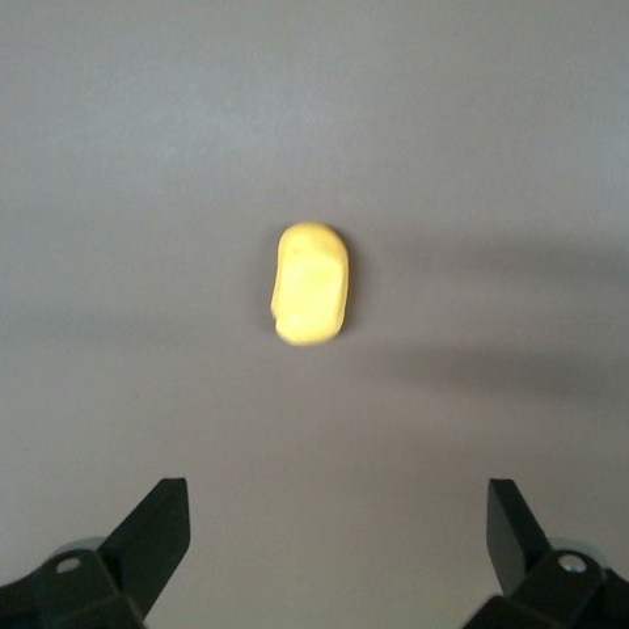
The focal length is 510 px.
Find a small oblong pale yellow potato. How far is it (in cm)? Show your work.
Location: (312, 261)
Endpoints: (303, 344), (318, 225)
Size in pixels = sqrt((318 - 303)^2 + (344 - 225)^2) = 120 px
True size: about 9.1 cm
Distance from the camera = focal length * true size / size in pixels = 510 * 9.1 / 120 = 38.7 cm
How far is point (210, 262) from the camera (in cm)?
41.9
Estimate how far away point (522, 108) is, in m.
0.371
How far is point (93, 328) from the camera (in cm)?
44.2
